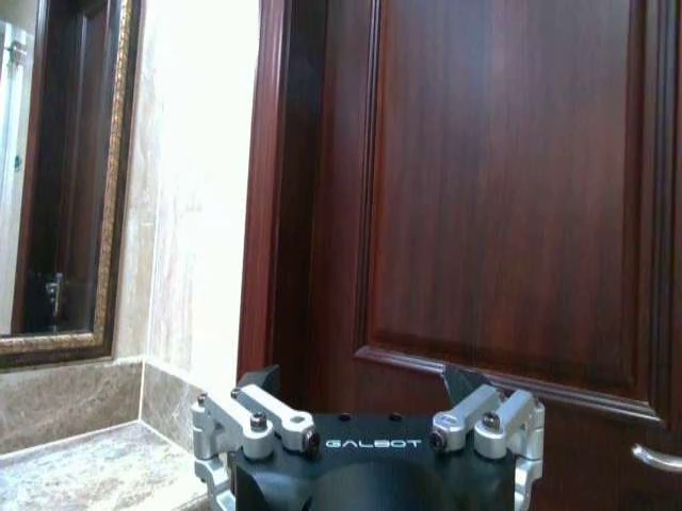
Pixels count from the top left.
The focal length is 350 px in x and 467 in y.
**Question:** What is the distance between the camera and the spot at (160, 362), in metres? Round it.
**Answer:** About 0.84m

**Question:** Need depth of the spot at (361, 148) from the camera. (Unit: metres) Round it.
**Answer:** About 0.67m

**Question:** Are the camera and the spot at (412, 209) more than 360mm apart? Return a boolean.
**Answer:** True

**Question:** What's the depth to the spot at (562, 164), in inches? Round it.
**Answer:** About 19in

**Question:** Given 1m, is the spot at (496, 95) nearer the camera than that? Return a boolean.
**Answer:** True

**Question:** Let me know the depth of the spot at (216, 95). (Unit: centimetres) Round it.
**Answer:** About 82cm

